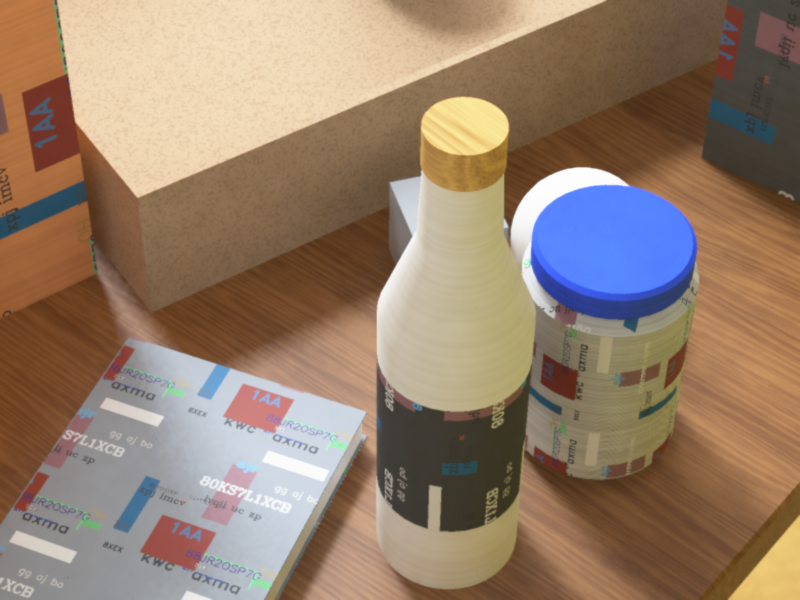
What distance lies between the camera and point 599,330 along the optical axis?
773mm

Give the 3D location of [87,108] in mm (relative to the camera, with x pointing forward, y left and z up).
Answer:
(1010, 164, 100)

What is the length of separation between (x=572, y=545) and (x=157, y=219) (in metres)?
0.24

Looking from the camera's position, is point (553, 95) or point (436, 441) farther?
point (553, 95)

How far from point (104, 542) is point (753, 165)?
1.266 feet

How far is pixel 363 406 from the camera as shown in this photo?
2.871 feet

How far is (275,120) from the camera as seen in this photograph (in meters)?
1.00

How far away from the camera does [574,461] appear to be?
2.734 feet

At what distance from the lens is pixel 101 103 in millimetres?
1013

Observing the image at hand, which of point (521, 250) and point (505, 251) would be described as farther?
point (521, 250)

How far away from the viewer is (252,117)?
3.302ft

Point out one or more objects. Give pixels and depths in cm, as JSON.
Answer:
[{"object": "bottle", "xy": [454, 363], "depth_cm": 70.5}]

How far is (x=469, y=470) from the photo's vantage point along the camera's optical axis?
0.75m

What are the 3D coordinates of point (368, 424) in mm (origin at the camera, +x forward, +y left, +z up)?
(868, 14, -56)

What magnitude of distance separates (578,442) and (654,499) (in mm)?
46

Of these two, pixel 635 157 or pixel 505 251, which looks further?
pixel 635 157

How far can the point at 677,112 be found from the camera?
1.02 metres

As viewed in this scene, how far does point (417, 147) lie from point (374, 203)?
0.04m
